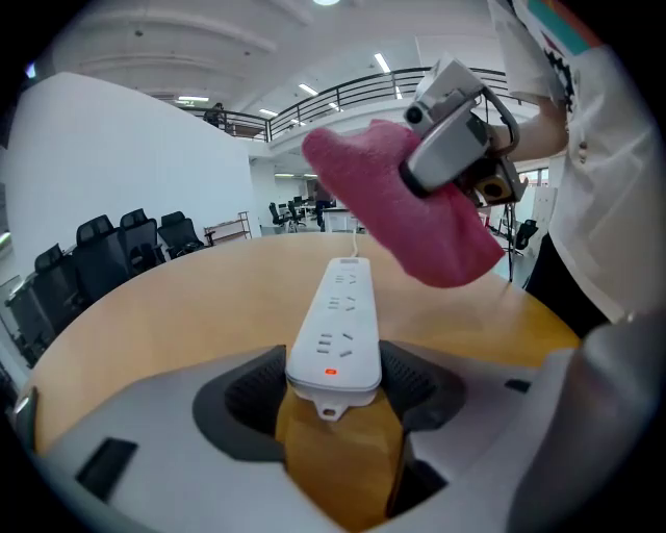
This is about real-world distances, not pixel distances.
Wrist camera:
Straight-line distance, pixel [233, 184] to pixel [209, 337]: 3.24 m.
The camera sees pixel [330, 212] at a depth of 1.48 m.
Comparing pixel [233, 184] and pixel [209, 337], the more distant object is pixel [233, 184].
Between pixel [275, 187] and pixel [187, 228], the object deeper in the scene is pixel [275, 187].
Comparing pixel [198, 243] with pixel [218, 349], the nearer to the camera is pixel [218, 349].
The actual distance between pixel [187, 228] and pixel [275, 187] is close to 4.58 m.
